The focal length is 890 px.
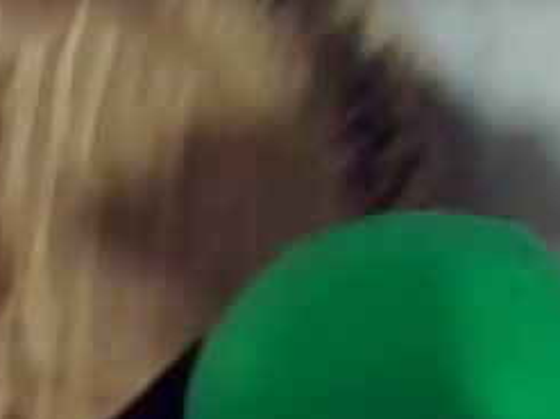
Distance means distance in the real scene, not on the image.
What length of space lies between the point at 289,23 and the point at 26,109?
9.0 centimetres

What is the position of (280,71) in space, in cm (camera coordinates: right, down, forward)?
(0.0, -3.9, 25.0)

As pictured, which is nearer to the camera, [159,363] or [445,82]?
[445,82]

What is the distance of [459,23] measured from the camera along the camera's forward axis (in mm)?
248

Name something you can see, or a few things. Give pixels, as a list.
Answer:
- pear (416,404)

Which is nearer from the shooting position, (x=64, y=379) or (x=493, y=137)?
(x=493, y=137)

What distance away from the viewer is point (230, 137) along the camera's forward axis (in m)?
0.259

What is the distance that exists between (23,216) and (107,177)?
33 millimetres

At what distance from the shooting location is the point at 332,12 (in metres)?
0.242

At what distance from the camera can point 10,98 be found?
27.3cm

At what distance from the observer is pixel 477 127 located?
25.1 cm

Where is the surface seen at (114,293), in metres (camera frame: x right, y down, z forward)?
(-0.053, 0.026, 0.276)

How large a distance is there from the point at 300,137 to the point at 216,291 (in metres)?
0.054

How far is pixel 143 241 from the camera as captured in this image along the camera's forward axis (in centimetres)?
27.1

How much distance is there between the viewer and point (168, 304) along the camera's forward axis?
0.895 ft

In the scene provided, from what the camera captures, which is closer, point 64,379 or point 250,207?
point 250,207

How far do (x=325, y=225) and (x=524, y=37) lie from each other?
80mm

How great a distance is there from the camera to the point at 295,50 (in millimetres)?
248
